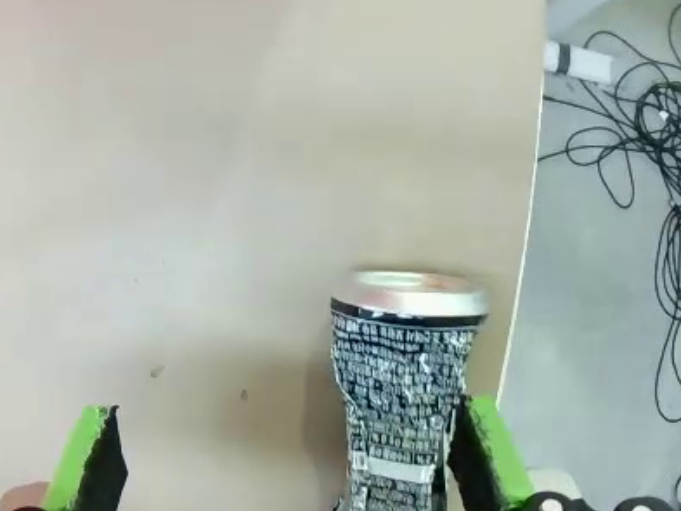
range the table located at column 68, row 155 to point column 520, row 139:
17.1 cm.
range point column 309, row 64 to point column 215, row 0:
4.3 cm.
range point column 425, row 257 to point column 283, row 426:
8.2 cm.
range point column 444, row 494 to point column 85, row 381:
13.7 cm.
